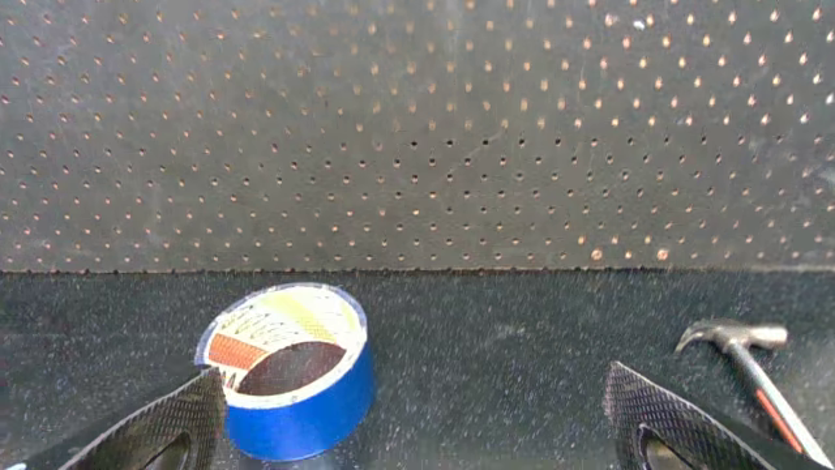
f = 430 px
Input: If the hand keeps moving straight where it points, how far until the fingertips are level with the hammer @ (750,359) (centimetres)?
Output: 11.0 cm.
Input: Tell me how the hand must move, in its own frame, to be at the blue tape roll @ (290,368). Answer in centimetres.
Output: Left: 8.3 cm, down: 13.0 cm, forward: 12.8 cm.
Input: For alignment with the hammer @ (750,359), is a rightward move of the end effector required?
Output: Yes.
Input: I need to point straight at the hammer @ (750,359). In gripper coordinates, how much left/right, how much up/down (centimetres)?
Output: Right: 18.9 cm, down: 10.1 cm.
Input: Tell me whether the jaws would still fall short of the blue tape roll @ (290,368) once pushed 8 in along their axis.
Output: No.
